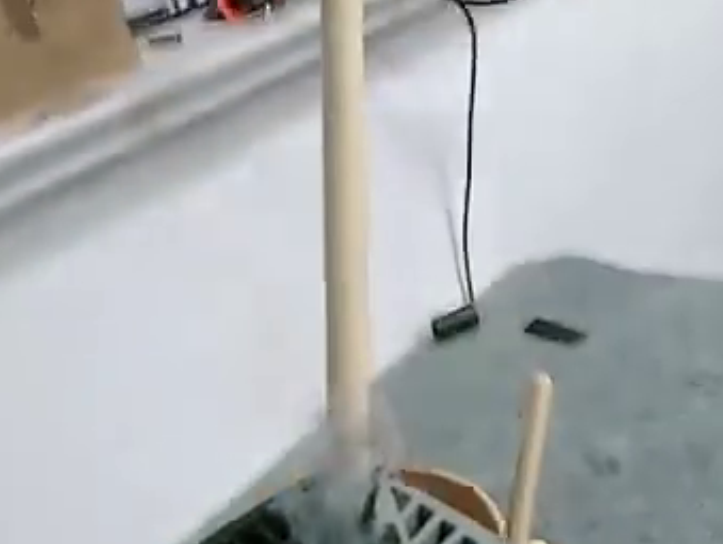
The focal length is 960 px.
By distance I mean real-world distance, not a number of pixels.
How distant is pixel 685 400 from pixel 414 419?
0.17 meters

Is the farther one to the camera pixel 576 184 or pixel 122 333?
pixel 576 184

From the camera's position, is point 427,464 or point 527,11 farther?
point 527,11

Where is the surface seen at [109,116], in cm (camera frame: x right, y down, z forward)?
(-12.8, -7.9, 50.2)

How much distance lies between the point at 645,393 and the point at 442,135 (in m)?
0.26

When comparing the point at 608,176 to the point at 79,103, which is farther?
the point at 608,176

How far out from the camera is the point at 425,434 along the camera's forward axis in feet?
2.01

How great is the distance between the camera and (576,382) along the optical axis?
2.017 ft

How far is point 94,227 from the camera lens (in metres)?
0.53

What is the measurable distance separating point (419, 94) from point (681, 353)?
0.857ft

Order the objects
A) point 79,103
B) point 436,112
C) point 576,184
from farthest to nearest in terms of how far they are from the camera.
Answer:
point 576,184, point 436,112, point 79,103

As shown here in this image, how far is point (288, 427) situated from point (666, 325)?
26.4 cm

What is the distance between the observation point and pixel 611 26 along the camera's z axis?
0.88 metres

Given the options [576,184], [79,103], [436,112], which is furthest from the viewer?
[576,184]

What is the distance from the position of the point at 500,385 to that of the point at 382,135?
0.19 m

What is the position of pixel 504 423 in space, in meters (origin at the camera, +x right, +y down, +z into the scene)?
(0.090, 0.095, 0.597)

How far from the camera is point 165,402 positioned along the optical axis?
567 millimetres

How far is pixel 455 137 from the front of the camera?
73.8cm

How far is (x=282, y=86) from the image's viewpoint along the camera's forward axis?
2.025 ft

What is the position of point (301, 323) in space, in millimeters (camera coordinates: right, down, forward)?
(-40, 34, 639)

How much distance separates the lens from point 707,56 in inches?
39.90

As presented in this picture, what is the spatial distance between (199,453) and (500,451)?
0.602 feet

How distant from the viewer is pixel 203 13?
27.23 inches
